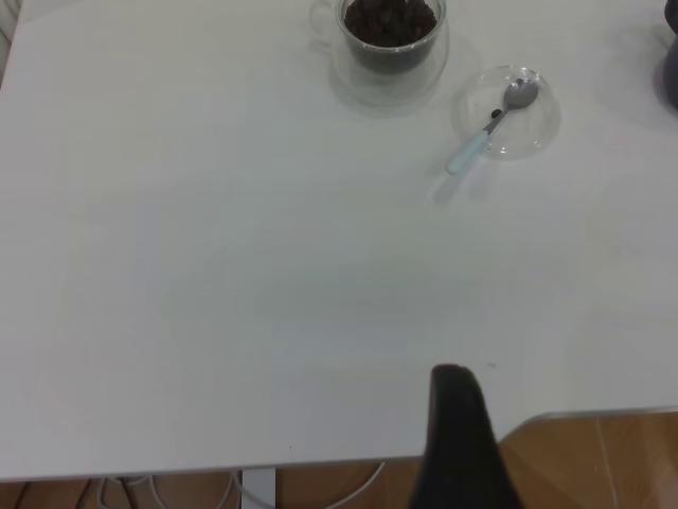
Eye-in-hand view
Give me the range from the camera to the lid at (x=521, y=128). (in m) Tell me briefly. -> 0.553 metres or so.
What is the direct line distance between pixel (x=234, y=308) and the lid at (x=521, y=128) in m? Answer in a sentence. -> I'd say 0.283 metres.
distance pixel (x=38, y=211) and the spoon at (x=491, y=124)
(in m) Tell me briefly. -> Looks like 0.383 metres.
